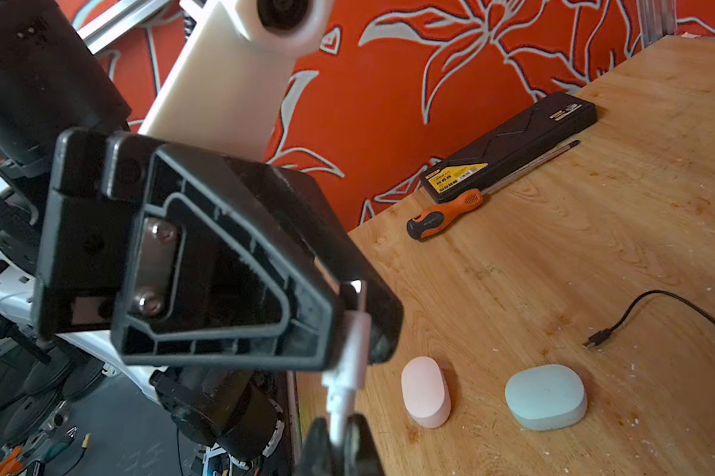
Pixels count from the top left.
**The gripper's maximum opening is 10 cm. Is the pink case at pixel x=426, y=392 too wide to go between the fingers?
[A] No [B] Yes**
[A] No

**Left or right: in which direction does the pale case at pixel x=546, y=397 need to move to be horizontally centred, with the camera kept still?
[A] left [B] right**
[A] left

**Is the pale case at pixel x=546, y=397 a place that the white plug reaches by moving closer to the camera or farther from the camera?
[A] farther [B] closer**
[A] farther

